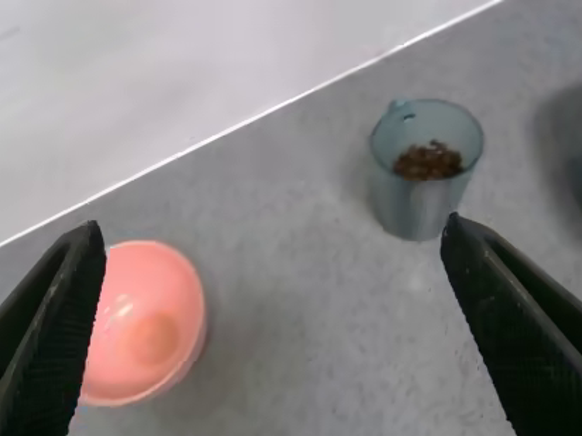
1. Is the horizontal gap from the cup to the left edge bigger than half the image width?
yes
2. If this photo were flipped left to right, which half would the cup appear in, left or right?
left
